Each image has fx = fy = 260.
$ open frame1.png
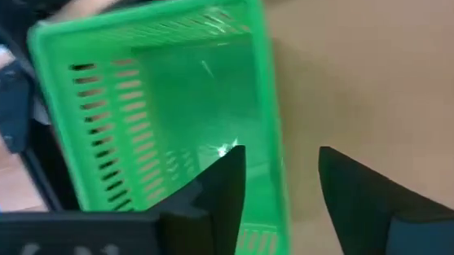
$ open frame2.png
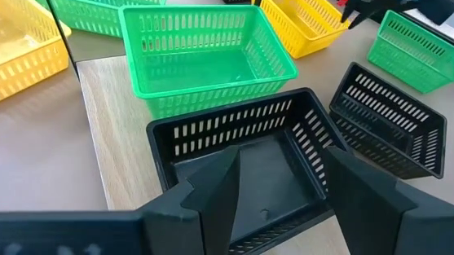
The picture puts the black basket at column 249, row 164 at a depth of 27.1 cm.
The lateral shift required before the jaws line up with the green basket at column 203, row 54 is 8.0 cm left.
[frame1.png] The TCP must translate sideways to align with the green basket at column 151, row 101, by 9.0 cm left.
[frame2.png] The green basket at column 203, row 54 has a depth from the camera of 32.6 cm.
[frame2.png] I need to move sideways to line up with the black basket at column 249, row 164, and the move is 2.0 cm left.
